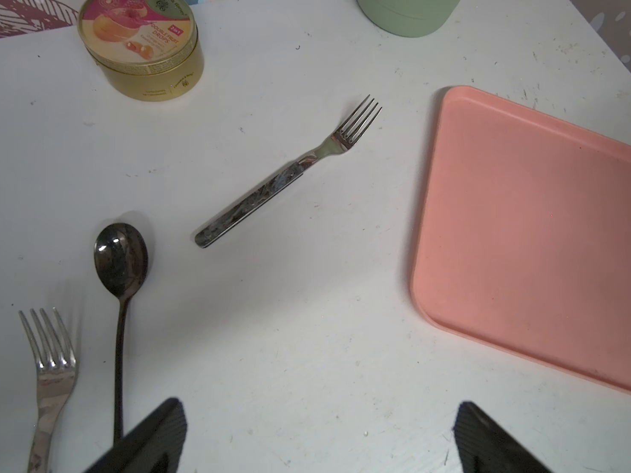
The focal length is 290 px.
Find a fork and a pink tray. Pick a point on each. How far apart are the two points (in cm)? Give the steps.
Fork: at (354, 126), depth ≈ 31.3 cm
Pink tray: at (576, 250), depth ≈ 30.3 cm
Offset in the image plane ≈ 26.6 cm
Depth offset = 31.3 - 30.3 = 1.0 cm
Distance = √(offset in the image plane² + depth offset²) = √(26.6² + 1.0²) = 26.6 cm
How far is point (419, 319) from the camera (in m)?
0.254
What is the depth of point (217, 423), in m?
0.209
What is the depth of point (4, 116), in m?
0.261
